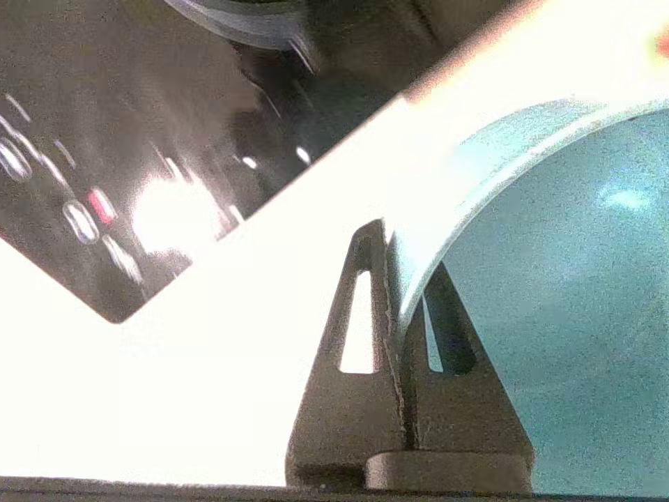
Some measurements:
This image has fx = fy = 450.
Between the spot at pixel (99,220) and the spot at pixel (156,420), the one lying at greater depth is the spot at pixel (156,420).
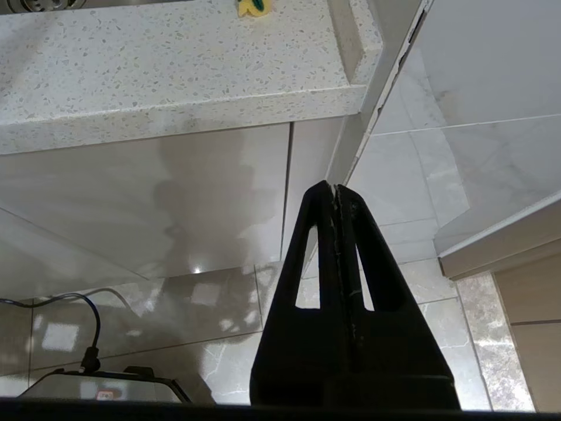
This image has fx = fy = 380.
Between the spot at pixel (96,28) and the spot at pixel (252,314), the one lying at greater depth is the spot at pixel (252,314).
